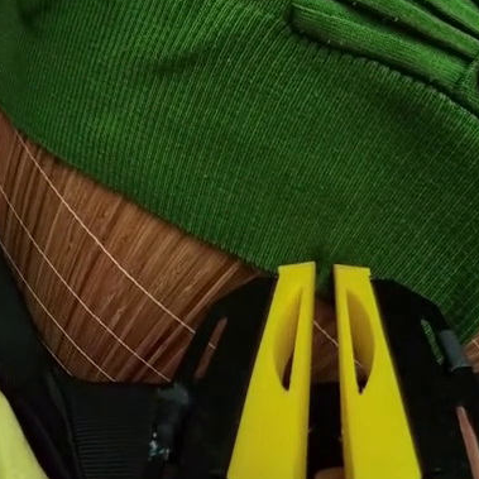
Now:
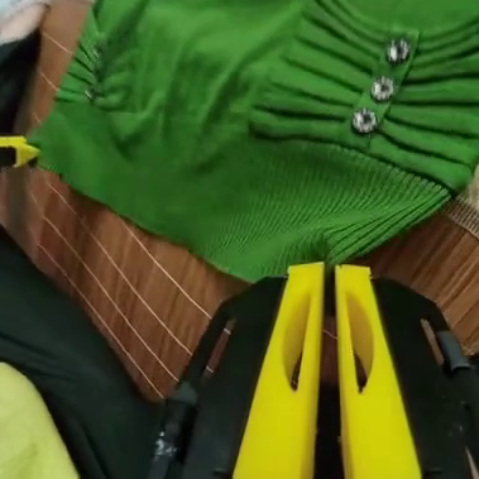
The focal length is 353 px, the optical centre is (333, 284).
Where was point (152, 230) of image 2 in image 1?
[59, 155]
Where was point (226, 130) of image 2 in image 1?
[234, 12]
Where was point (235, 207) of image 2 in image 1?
[220, 144]
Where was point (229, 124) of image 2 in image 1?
[241, 2]
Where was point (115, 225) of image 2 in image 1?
[6, 136]
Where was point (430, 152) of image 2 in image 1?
out of view
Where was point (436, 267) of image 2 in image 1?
out of view
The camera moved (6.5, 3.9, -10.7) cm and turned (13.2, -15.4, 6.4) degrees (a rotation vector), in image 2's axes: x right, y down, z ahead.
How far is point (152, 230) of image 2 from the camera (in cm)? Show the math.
Same point in image 1: (59, 155)
Lens distortion: too large to triangulate
Depth by eye ~ 32.5 cm
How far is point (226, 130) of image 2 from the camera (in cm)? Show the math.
Same point in image 1: (234, 12)
Lens distortion: too large to triangulate
Depth by eye ~ 25.7 cm
